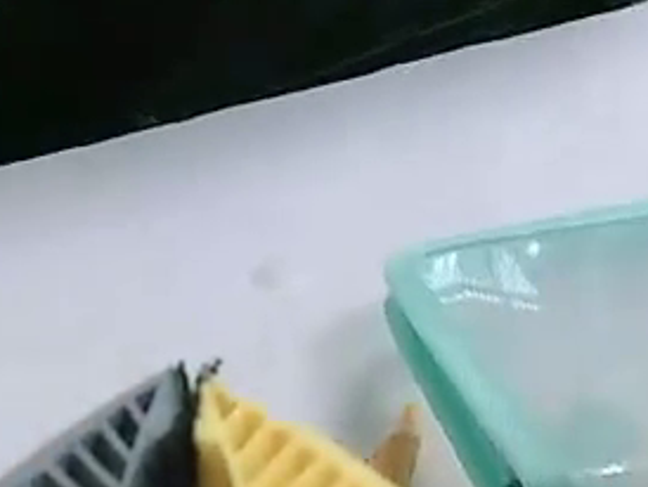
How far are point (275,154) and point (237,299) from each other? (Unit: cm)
8.7 centimetres
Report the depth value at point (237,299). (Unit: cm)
35.9 centimetres
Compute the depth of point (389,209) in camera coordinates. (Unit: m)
0.387 metres
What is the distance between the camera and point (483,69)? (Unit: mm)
458 millimetres
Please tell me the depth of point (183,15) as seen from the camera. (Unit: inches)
22.5 inches
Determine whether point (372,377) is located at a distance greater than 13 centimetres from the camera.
yep
